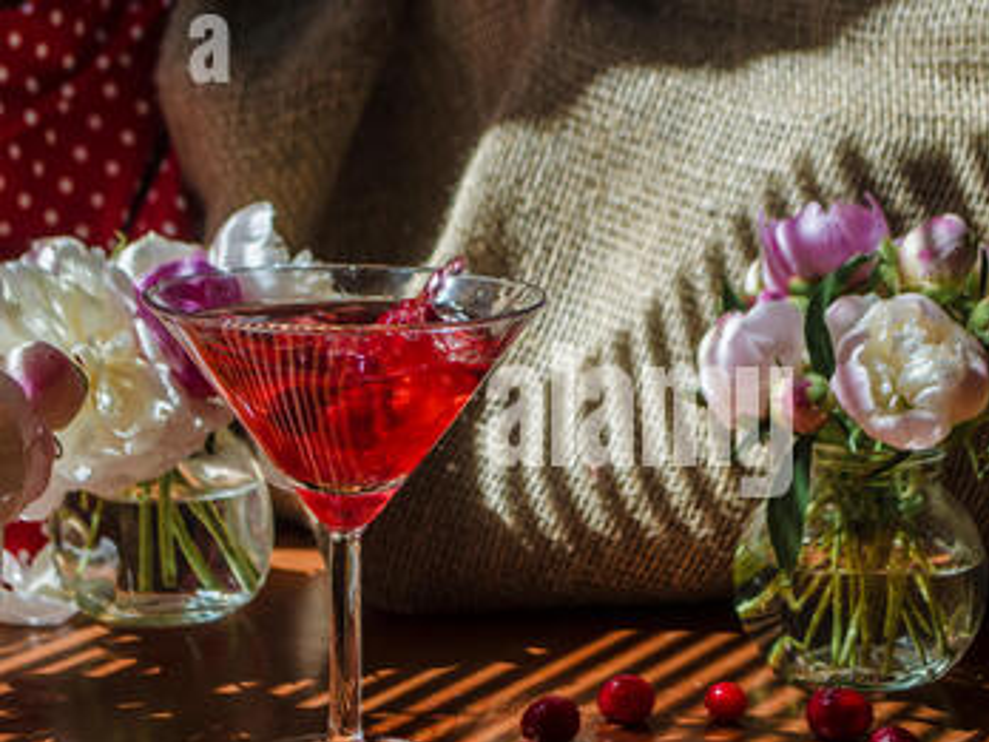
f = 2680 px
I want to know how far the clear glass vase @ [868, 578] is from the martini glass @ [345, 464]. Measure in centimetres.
17.6 cm
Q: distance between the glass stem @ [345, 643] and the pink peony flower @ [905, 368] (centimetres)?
18.5 cm
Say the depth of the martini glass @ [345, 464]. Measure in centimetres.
78.1 cm
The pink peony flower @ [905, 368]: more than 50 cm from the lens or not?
Yes
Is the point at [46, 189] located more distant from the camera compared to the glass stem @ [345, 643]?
Yes
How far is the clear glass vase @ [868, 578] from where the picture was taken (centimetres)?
84.9 cm
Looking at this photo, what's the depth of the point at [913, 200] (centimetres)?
93.1 cm
